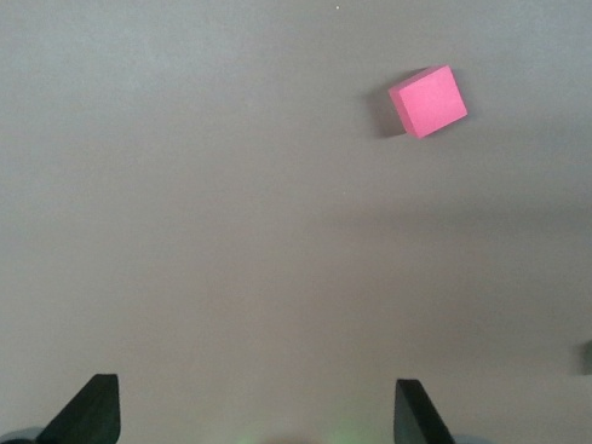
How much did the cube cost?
Can't tell from the photo
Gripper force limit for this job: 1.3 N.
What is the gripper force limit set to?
1.3 N
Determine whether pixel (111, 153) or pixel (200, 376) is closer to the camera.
pixel (111, 153)
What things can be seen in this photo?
A pink cube on a plain grey surface, two dark gripper fingers at the bottom, and part of a dark shape at the right edge.
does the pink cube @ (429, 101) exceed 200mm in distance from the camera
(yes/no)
yes
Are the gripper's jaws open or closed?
Open
